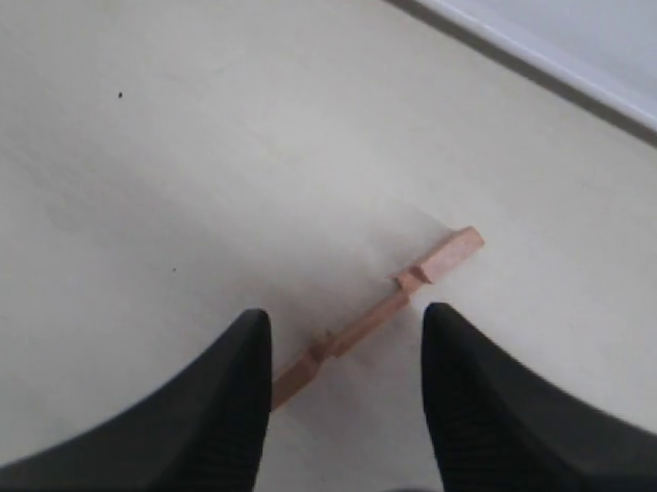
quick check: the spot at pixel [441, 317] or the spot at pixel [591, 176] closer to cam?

The spot at pixel [441, 317].

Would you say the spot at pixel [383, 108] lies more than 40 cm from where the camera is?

No.

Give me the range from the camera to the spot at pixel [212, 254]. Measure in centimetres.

About 16.5 cm.

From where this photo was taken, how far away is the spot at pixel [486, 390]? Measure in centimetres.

About 8.0 cm.

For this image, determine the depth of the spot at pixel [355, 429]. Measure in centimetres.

About 16.3 cm.

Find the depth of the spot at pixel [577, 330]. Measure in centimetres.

About 16.2 cm.

